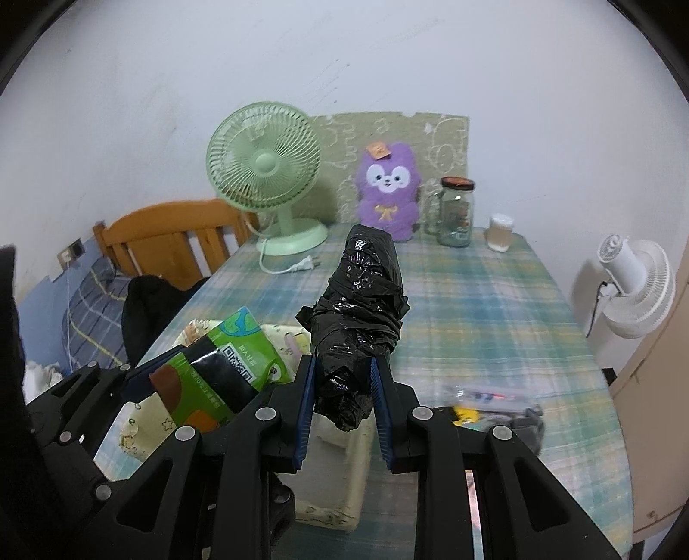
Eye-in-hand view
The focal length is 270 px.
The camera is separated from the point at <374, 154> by 51.2 cm.
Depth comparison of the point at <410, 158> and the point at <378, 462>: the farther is the point at <410, 158>.
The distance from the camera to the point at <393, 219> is 52.8 cm.
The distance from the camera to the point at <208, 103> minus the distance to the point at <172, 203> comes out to -19.0 cm.
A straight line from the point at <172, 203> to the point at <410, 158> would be 72.6 cm long.
